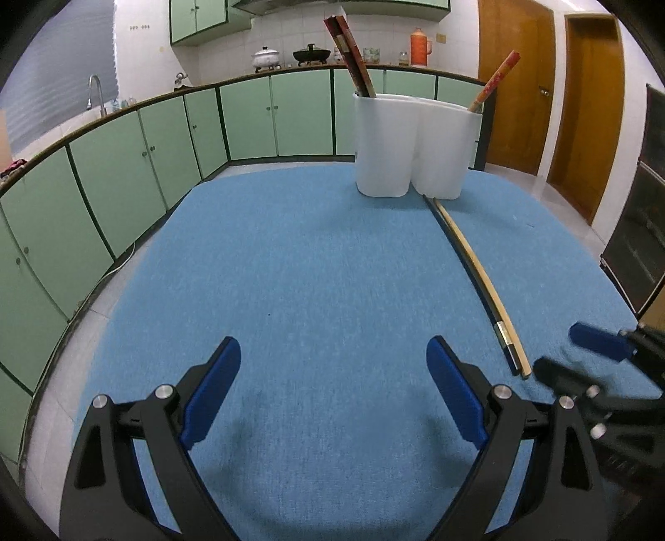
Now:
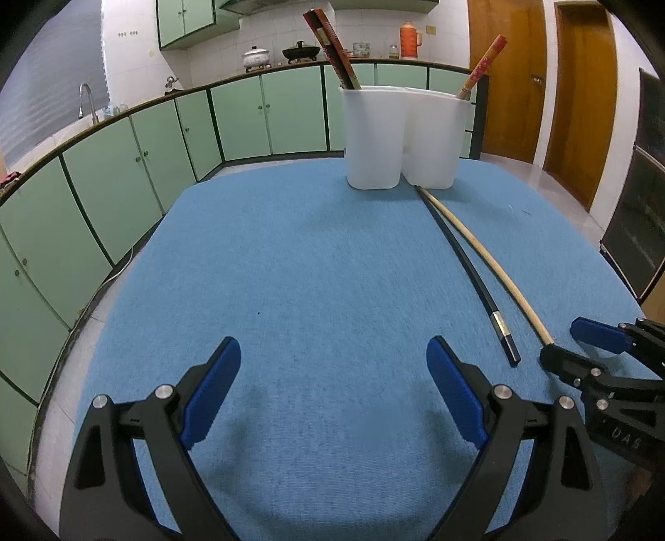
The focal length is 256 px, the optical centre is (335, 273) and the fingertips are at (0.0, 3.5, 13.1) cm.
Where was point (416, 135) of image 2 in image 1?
[426, 145]
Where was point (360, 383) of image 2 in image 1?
[367, 386]
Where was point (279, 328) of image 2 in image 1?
[287, 329]
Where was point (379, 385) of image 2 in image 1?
[385, 388]
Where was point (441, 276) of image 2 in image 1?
[446, 282]
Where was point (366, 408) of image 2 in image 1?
[373, 410]
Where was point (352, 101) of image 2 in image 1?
[365, 109]
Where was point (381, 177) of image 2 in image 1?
[390, 185]
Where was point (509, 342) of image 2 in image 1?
[511, 351]
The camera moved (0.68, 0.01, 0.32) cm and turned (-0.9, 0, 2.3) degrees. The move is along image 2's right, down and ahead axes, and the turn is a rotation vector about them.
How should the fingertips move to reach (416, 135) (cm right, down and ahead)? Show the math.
In image 1: (426, 145)
Lens distortion: too large to triangulate
Estimated depth ≈ 24.3 cm
Right of the camera ≈ 9.0 cm
Down from the camera ≈ -15.2 cm
From the fingertips = (right, down, depth) - fingertips = (9.0, -15.2, 24.3) - (0.0, 3.5, 13.1) = (9.0, -18.7, 11.2) cm
Is that point where the fingertips would close? no
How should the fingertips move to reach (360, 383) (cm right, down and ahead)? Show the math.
In image 1: (367, 386)
Lens distortion: too large to triangulate
Estimated depth ≈ 12.8 cm
Right of the camera ≈ 1.4 cm
Down from the camera ≈ 5.9 cm
From the fingertips = (right, down, depth) - fingertips = (1.4, 5.9, 12.8) - (0.0, 3.5, 13.1) = (1.4, 2.4, -0.3) cm
Is that point where the fingertips would close? no
